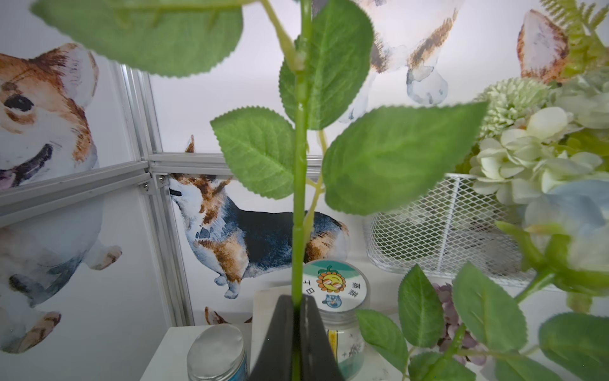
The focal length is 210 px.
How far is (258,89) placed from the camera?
0.338 meters

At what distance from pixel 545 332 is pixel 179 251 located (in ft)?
1.688

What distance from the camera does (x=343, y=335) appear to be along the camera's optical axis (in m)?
0.201

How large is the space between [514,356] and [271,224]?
32.9cm

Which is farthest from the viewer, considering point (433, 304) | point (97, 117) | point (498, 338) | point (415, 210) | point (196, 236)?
point (196, 236)

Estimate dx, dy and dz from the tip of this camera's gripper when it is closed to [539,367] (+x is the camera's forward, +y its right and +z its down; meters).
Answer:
(0.029, 0.141, 0.049)

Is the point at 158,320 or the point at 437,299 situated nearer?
the point at 437,299

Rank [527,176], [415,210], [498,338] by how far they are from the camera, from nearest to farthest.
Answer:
[498,338], [527,176], [415,210]

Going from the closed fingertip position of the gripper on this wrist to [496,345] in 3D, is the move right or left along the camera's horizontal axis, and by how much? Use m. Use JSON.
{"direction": "right", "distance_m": 0.125}

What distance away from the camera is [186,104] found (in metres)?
0.364

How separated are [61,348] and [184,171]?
26.3 centimetres

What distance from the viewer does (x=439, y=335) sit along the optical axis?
17.4cm

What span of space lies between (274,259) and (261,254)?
0.027 m

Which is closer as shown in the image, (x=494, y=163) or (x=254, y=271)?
(x=494, y=163)

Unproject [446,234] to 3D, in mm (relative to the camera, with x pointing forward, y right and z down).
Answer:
(209, 146, 45)

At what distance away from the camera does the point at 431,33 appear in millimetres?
279

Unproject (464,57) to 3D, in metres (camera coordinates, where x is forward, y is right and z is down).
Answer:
(0.279, 0.219, -0.157)

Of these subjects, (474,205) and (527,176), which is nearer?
(527,176)

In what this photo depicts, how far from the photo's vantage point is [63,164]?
27.6cm

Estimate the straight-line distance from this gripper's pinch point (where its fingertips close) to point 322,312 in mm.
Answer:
120

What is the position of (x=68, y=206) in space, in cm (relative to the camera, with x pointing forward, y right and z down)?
(27.8, -30.0, 2.6)

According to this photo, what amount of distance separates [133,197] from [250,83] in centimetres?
27.6

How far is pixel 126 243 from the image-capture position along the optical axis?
0.364 metres

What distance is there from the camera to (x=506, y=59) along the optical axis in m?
0.270

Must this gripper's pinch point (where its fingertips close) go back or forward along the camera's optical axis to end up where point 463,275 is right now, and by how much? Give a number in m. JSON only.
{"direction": "forward", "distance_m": 0.047}

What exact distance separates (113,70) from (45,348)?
1.190 ft

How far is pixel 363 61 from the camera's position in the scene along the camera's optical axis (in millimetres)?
70
